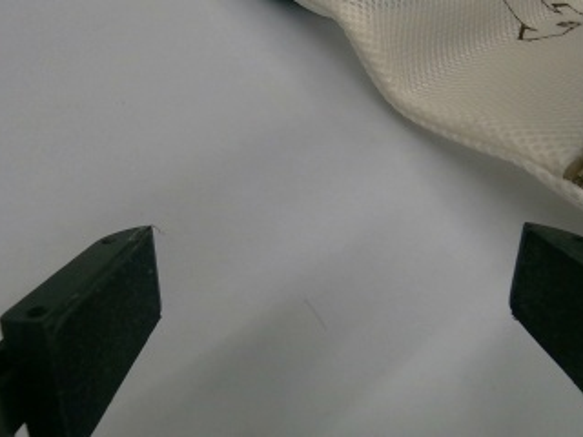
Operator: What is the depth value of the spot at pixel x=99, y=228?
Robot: 16.4 cm from the camera.
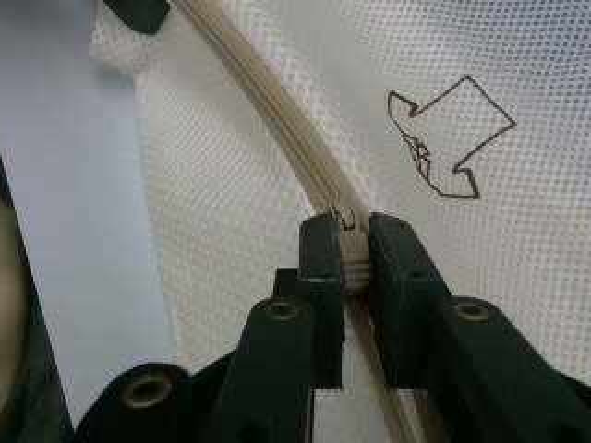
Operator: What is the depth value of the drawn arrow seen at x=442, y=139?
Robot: 18.8 cm from the camera.
